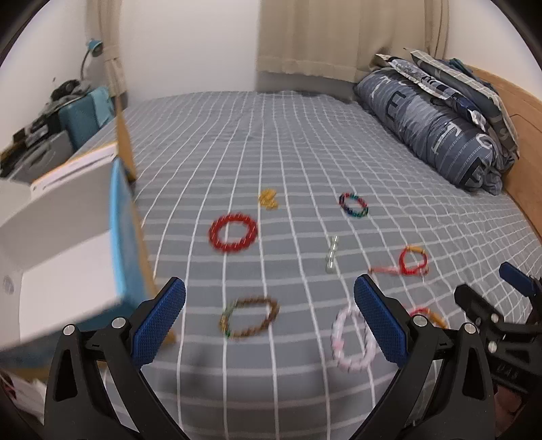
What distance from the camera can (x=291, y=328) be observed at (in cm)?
20.5

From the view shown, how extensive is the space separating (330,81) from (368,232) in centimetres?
109.1

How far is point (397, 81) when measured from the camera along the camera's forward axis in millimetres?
686

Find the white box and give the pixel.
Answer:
(67, 243)

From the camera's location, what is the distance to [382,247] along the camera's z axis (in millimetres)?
294

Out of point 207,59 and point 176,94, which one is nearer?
point 207,59

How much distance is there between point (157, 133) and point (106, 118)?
0.56 metres

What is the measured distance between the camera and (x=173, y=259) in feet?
0.87

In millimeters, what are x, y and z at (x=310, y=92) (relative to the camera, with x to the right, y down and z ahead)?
(233, -742, 1012)

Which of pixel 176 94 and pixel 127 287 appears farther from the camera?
pixel 176 94

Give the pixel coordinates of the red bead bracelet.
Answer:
(233, 232)

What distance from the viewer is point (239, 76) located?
3.117ft

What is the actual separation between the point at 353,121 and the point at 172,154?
79.8cm

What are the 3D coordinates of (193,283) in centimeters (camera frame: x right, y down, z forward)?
(-9.5, 7.6, 24.2)

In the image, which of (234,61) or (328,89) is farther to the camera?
(328,89)

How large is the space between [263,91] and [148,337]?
49.05 inches

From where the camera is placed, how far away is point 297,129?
28.29 inches

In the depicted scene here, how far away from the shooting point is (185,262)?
0.864 ft

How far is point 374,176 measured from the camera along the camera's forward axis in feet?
1.56
